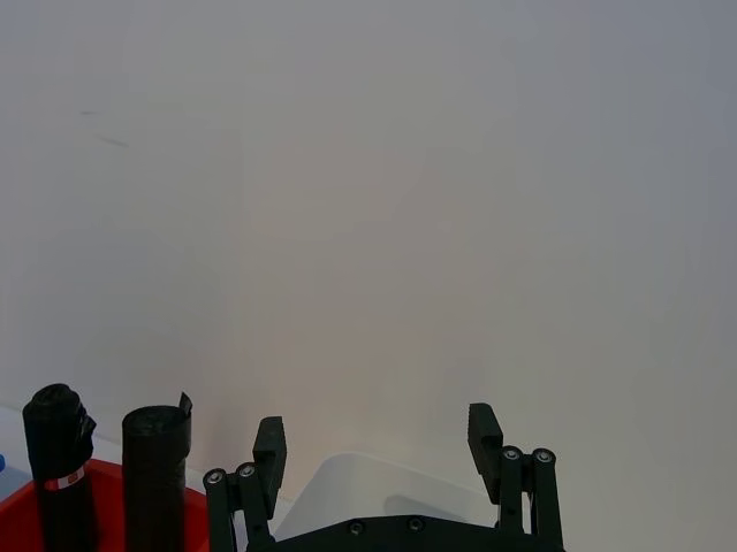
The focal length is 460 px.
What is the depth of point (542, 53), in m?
0.305
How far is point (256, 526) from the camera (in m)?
0.118
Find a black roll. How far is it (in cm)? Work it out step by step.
Location: (157, 431)
Edges: (123, 472), (184, 472)
Span in the image = 184 - 123 = 61 px
Actual span ≈ 4.4 cm
Depth = focal length × actual span / span in the image = 460 × 4.4 / 61 = 33.2 cm
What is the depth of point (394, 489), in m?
0.402
